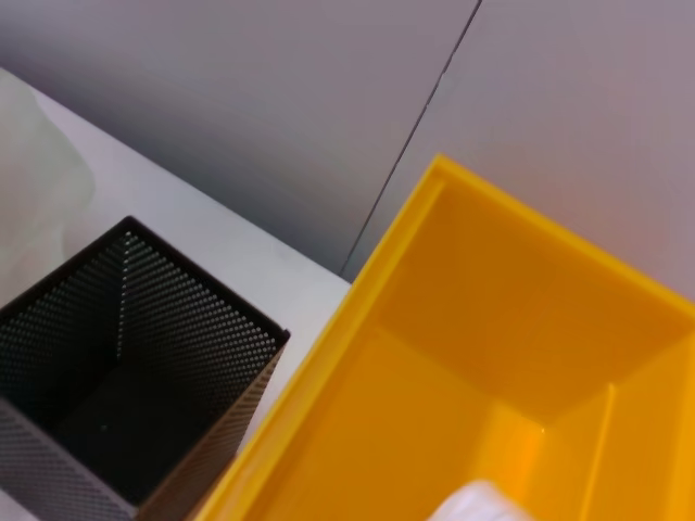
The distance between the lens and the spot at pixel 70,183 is 325 mm.
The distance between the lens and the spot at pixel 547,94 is 291 mm.
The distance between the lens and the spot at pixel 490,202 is 278 mm.
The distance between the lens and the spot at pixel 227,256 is 363 mm.
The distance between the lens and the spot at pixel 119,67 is 390 mm.
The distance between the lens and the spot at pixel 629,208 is 313 mm.
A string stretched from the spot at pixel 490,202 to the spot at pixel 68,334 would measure 173 mm.
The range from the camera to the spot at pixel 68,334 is 241 mm.
